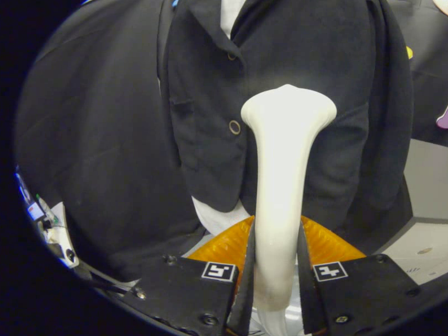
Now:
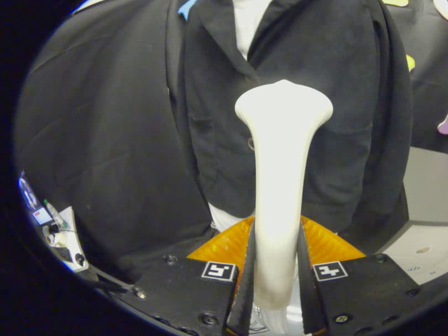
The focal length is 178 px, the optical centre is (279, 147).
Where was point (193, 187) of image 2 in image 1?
[184, 182]
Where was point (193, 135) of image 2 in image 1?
[174, 121]
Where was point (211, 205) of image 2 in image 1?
[194, 198]
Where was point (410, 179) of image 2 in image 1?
[410, 172]
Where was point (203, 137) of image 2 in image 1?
[184, 122]
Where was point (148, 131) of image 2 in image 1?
[138, 123]
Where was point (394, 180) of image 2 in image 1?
[393, 174]
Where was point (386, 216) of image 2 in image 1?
[385, 212]
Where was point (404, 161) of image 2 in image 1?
[404, 154]
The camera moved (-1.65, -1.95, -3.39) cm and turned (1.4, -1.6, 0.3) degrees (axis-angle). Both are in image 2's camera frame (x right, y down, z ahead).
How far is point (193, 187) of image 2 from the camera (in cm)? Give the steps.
Same point in image 1: (184, 182)
Lens distortion: too large to triangulate
Depth by eye ~ 109.7 cm
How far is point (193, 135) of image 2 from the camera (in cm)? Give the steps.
Same point in image 1: (174, 121)
Lens distortion: too large to triangulate
Depth by eye ~ 33.9 cm
